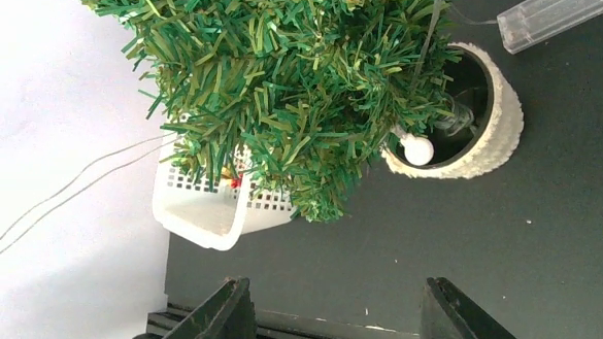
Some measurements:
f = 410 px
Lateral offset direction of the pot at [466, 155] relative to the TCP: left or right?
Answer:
right
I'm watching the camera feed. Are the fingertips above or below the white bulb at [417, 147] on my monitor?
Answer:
below
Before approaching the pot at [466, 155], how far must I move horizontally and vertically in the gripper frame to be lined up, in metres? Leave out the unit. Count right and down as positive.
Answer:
0.092, 0.048
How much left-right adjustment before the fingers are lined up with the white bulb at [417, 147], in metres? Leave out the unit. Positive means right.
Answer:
0.044
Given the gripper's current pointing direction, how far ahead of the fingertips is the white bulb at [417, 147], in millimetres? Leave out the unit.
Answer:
126
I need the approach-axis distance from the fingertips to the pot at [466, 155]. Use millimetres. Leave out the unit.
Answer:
183
